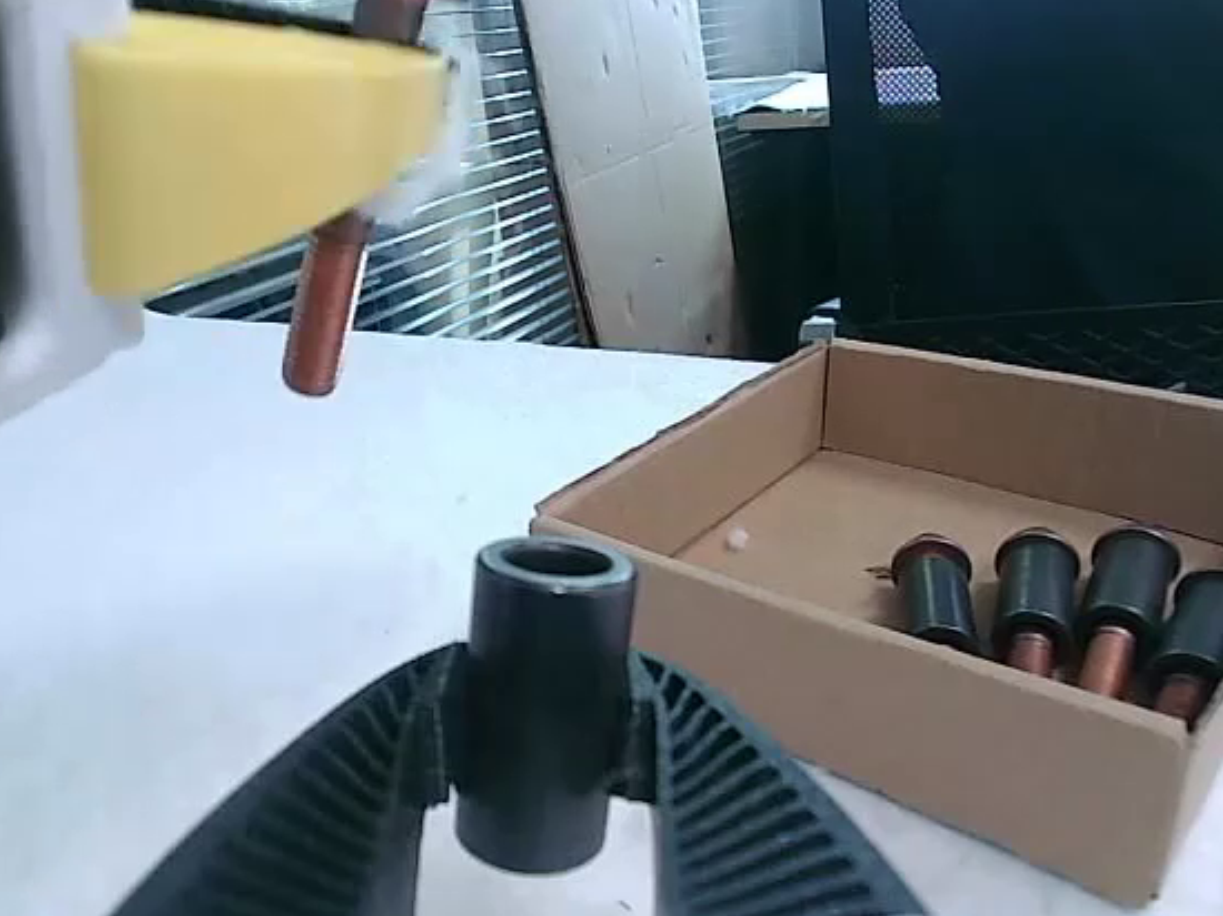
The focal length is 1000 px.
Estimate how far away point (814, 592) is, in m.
0.33
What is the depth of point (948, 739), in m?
0.23
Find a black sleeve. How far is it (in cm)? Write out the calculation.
Pixel: (548, 697)
Opposite edges: (533, 875), (567, 541)
Span in pixels = sqrt((567 - 533)^2 + (875 - 541)^2) = 336 px
Physical span ≈ 4.3 cm
Depth = focal length * physical span / span in pixels = 1000 * 4.3 / 336 = 12.8 cm
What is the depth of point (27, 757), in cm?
29.0
